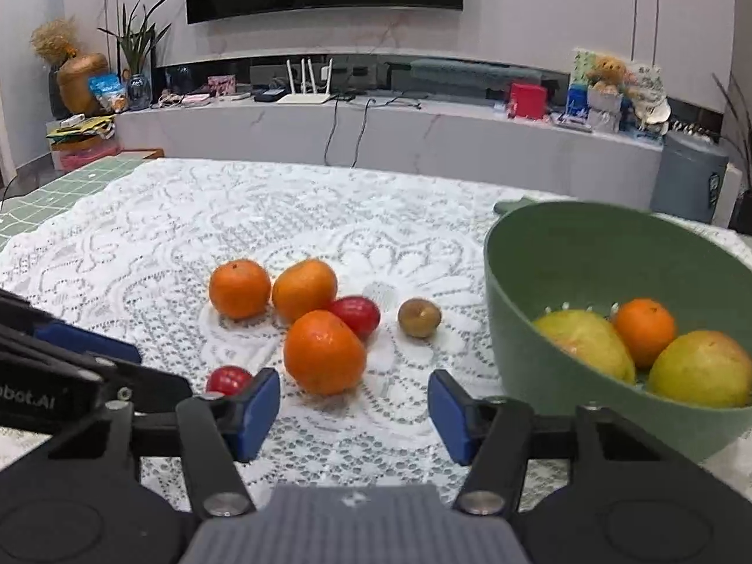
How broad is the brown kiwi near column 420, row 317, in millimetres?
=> 28 mm.
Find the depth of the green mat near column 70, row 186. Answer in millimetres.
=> 590 mm.
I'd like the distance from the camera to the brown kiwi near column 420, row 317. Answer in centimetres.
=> 27.2 cm.
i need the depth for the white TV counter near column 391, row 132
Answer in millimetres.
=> 1546 mm.
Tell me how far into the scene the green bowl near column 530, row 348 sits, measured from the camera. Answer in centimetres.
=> 16.7 cm.
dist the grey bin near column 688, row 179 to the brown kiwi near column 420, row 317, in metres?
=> 1.345 m.
